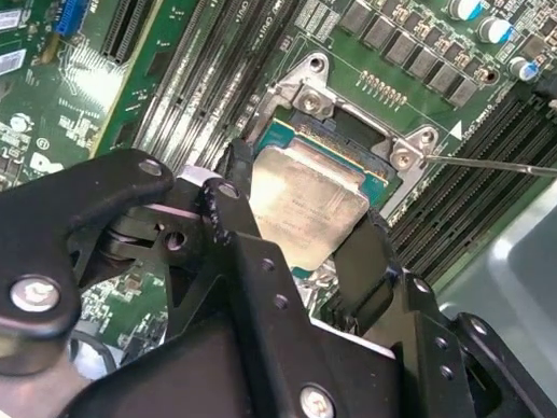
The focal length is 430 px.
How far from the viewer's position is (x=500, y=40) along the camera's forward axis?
15.6 cm

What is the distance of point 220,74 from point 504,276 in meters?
0.153

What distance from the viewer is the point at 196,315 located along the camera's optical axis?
0.092m

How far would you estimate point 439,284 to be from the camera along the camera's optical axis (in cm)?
21.9

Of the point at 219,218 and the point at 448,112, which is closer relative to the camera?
the point at 219,218

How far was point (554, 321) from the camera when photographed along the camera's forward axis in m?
0.163

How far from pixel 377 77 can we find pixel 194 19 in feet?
0.238

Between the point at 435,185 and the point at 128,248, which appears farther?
the point at 435,185

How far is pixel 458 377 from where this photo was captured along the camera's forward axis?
84 mm

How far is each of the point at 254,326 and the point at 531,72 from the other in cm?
15.0

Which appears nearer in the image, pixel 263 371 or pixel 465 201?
pixel 263 371

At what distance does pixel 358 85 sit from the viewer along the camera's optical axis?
0.171 meters

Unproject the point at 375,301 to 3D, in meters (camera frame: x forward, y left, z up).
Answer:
(0.122, -0.028, -0.026)

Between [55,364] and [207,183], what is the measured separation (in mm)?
60

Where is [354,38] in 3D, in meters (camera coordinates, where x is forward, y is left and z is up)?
(0.162, -0.029, 0.064)

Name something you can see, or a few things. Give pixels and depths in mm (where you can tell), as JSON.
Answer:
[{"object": "cpu", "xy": [308, 196], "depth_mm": 141}, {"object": "thin locking lever", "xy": [512, 166]}]

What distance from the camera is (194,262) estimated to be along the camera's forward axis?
106mm

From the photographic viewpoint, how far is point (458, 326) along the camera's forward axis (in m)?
0.111
